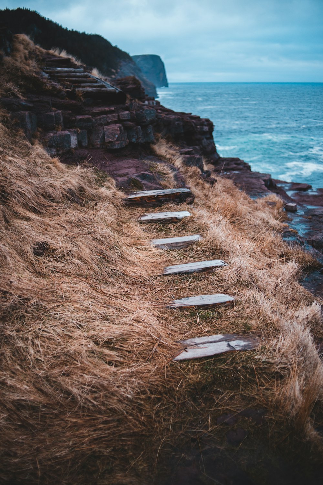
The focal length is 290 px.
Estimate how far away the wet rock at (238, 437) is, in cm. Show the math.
Edges: (226, 434), (247, 434)
Real size: about 14.4 cm
Apparent size = 247 - 226 = 21 px
Distance = focal length * real size / apparent size = 290 * 14.4 / 21 = 198.9 cm
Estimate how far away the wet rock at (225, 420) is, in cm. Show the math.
Edges: (216, 419), (236, 419)
Real size: about 13.8 cm
Apparent size = 236 - 216 = 20 px
Distance = focal length * real size / apparent size = 290 * 13.8 / 20 = 200.1 cm
